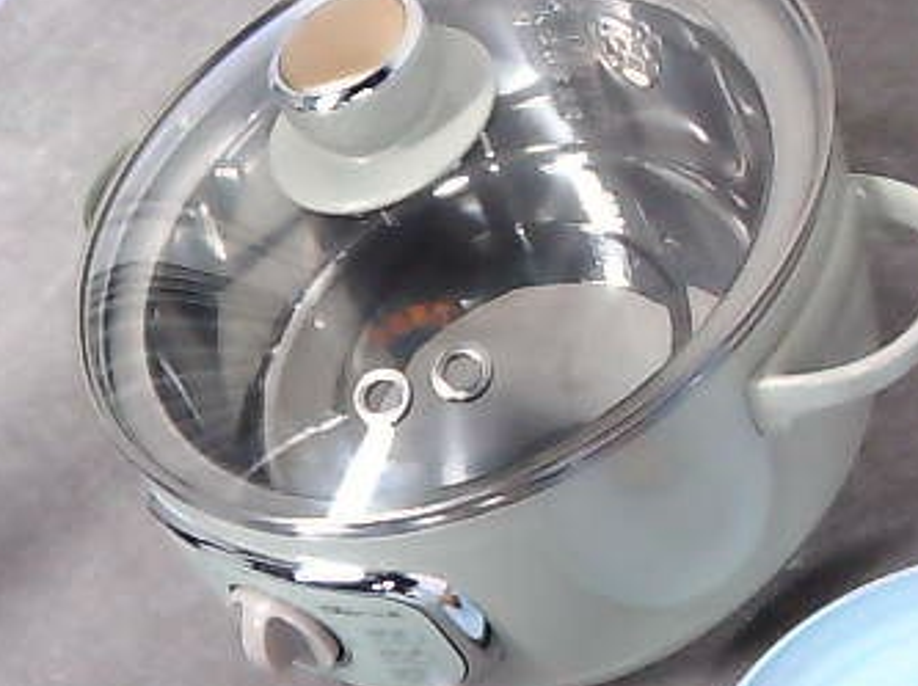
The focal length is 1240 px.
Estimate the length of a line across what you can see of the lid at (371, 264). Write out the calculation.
Actual size ≈ 23.0 cm
Edge pixels: (109, 416), (806, 14)
Apparent size = √((806 - 109)² + (416 - 14)²) = 805 px
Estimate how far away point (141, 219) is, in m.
0.425
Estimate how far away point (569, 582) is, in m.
0.340
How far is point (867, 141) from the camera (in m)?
0.488
